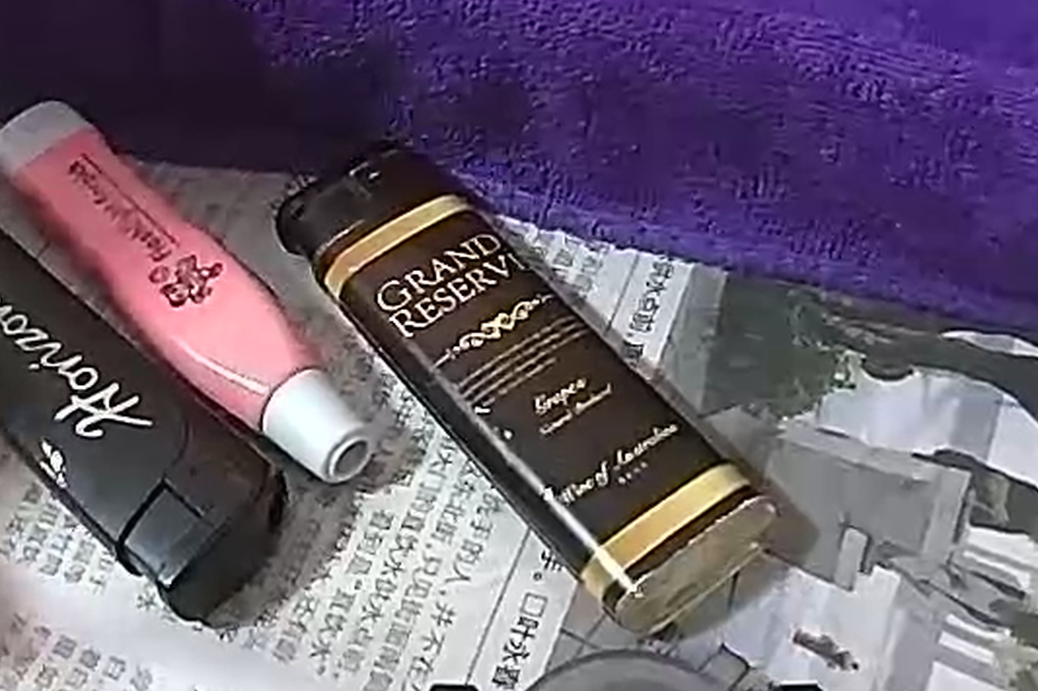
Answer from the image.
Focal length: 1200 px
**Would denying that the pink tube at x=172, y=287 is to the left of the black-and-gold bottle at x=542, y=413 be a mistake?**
Yes

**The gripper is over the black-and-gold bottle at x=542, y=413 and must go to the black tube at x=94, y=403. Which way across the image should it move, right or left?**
Left

